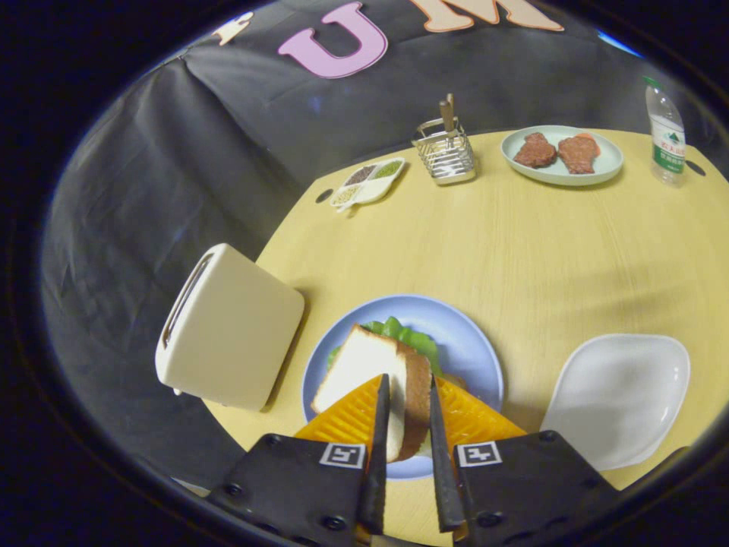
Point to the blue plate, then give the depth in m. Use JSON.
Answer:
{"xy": [468, 343], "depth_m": 0.199}

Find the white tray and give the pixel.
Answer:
(618,395)

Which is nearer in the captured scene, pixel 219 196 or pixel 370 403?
pixel 370 403

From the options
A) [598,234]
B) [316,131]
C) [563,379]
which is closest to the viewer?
[563,379]

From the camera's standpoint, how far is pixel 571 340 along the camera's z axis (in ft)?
0.502

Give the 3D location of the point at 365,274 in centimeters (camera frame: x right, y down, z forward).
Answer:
(0.1, 0.2, 34.6)

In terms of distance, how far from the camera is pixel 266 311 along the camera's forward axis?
0.997ft

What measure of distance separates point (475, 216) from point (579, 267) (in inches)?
6.30

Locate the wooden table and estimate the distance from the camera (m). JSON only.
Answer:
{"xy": [565, 251], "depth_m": 0.201}

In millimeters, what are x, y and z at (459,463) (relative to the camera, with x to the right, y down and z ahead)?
(25, 67, 50)

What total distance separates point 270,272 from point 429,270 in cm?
36.1

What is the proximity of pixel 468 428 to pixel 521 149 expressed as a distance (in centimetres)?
44.5

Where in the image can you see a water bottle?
(665, 133)

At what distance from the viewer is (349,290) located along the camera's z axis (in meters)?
0.343

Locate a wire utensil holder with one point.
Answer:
(445,152)

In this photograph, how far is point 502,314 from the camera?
0.684ft

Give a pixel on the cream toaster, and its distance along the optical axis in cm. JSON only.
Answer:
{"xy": [227, 328], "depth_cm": 26.0}

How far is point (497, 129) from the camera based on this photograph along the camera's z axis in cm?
44.8

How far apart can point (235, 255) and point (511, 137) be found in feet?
1.581

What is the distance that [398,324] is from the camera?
229 millimetres

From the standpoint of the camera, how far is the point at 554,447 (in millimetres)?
42

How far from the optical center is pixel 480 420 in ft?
0.259

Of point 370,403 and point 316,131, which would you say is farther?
point 316,131
